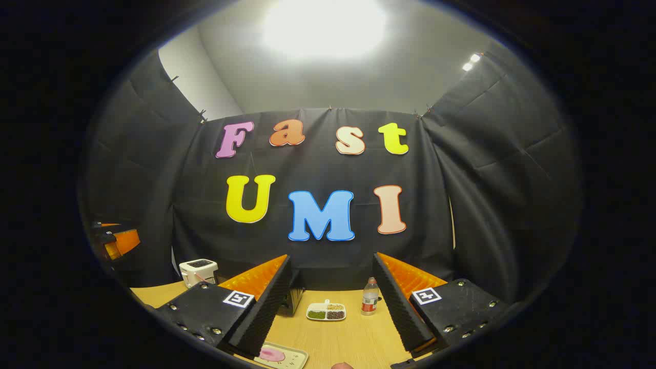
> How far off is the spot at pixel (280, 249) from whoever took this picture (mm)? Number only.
735
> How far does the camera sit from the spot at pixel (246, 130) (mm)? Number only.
932
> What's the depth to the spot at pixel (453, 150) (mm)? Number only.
729
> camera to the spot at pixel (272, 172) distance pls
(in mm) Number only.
841
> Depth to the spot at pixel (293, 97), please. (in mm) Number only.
2237
